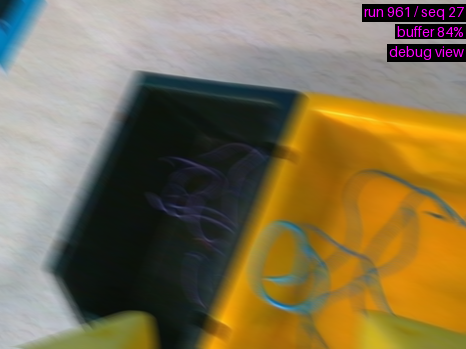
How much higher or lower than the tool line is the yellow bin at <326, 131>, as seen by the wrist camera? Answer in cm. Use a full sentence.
Aligning the fingers with the yellow bin at <326, 131>, as seen in the wrist camera, takes a vertical move of 1.0 centimeters up.
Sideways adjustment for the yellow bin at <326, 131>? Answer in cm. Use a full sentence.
Taken left-right from the claw, the yellow bin at <326, 131> is located 3.9 centimeters to the right.
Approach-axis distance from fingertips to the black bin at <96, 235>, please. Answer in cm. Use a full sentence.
Counting only the direction the gripper points, the black bin at <96, 235> is ahead of the jaw tips by 13.9 centimeters.
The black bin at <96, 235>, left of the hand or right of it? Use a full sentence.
To grasp the black bin at <96, 235>, the jaws have to slide left.
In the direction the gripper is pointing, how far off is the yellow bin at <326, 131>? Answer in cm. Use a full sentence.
The gripper's remaining advance to be level with the yellow bin at <326, 131> is 12.7 centimeters.
